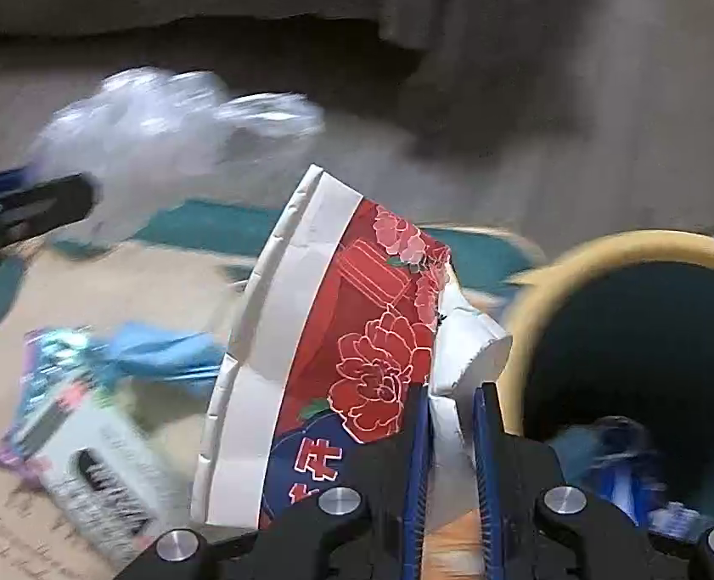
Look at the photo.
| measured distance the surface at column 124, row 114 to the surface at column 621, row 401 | 44.1 cm |
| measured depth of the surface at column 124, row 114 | 17.4 cm |
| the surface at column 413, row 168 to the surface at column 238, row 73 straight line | 43.7 cm |
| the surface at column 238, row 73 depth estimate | 92.1 cm |
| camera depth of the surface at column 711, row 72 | 80.3 cm |
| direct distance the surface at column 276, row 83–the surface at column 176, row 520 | 79.6 cm |
